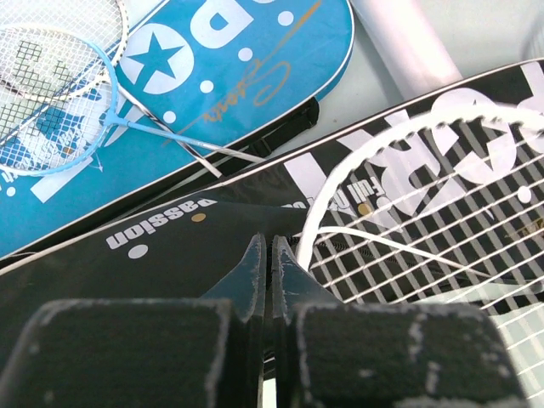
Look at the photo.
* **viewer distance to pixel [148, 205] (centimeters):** 41.3
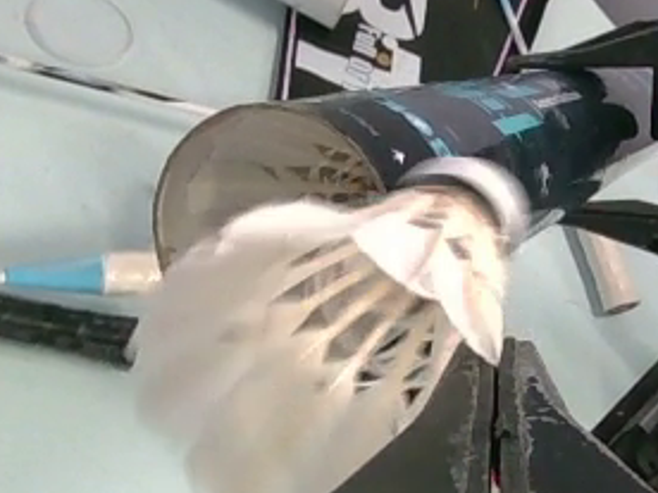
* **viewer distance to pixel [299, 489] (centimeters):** 15.7
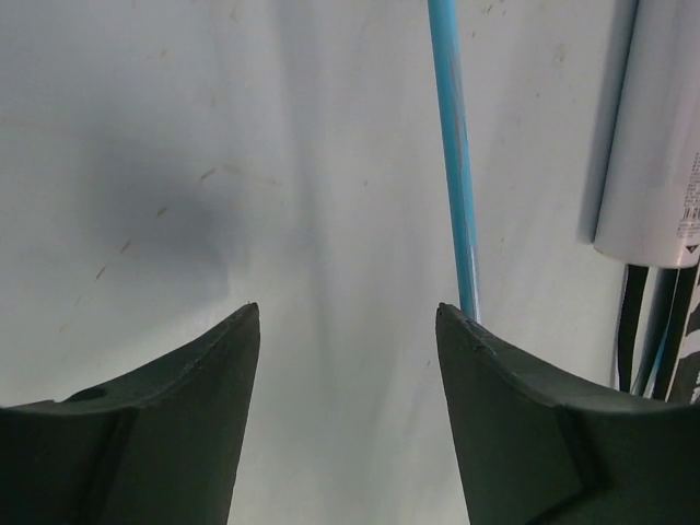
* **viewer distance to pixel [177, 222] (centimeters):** 14.2
